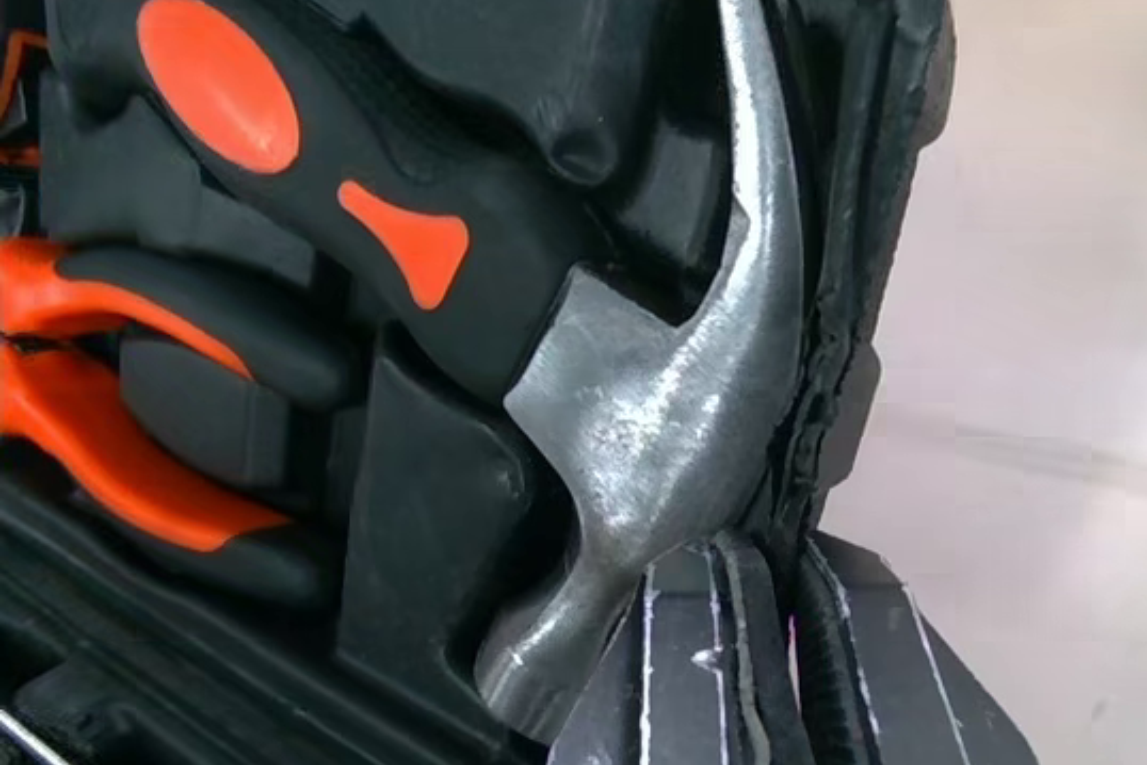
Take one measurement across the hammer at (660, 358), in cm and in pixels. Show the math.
Real span ≈ 2.9 cm
Edges: (560, 310), (782, 417)
Span in pixels = √((782 - 560)² + (417 - 310)²) = 246 px
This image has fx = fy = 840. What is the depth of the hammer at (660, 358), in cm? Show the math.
Distance from the camera = focal length · real span / span in pixels = 840 · 2.9 / 246 = 9.9 cm
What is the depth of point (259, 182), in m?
0.105
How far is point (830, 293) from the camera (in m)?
0.090
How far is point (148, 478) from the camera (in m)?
0.131
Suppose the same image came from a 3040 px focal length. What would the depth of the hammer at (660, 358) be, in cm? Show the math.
Distance from the camera = focal length · real span / span in pixels = 3040 · 2.9 / 246 = 35.8 cm
